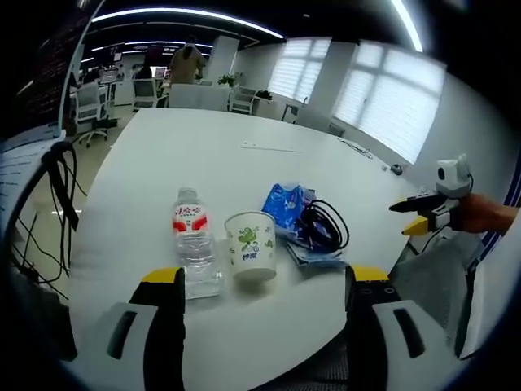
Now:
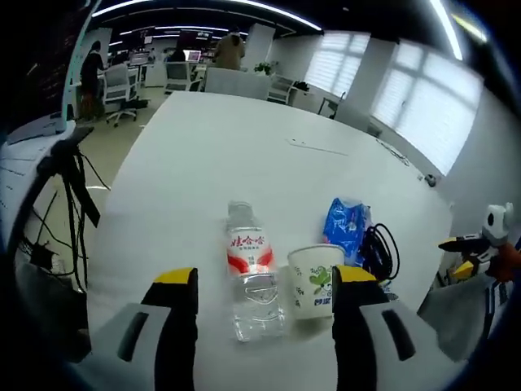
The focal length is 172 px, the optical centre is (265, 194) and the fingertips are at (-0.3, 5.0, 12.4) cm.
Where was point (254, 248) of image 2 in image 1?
[192, 215]
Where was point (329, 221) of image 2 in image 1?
[268, 203]
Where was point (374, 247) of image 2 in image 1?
[320, 223]
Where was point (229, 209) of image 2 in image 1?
[179, 194]
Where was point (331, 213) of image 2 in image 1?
[271, 196]
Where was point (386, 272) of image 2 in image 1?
[336, 244]
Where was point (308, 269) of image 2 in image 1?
[237, 231]
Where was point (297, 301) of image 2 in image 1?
[231, 260]
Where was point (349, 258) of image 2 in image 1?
[286, 229]
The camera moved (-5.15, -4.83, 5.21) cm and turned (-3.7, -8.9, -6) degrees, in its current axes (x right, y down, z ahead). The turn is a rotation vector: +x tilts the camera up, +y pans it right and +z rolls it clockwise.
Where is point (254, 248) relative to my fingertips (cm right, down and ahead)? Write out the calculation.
Same point in image 1: (192, 215)
Lens distortion: small
With the camera's turn undone = (192, 215) rotated by (3.7, 8.9, 6) degrees = (221, 197)
Shift in y = 197 - 248 = -51 px
Pixels from centre = 197 - 194 = 3 px
Depth = (focal length * move down - pixels from centre * move ahead) / shift = (172 * (-4.83) - 3 * 5.21) / (-51) = (-830.76 - 15.63) / (-51) = -846.39 / (-51) = 16.6 cm
Right of the camera ~ -1.1 cm
Down from the camera ~ 5.4 cm
From the fingertips = (right, down, depth) - fingertips = (-1.1, 5.4, 16.6) - (-0.3, 5.0, 12.4) = (-0.8, 0.4, 4.2) cm
Would closing now pinch that exact spot? no
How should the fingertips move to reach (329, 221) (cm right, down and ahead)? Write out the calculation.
Same point in image 1: (268, 203)
Lens distortion: too large to triangulate
Estimated depth ~ 27.0 cm
Right of the camera ~ 10.6 cm
Down from the camera ~ 4.5 cm
From the fingertips = (right, down, depth) - fingertips = (10.6, 4.5, 27.0) - (-0.3, 5.0, 12.4) = (10.9, -0.5, 14.6) cm
Would closing now pinch that exact spot? no
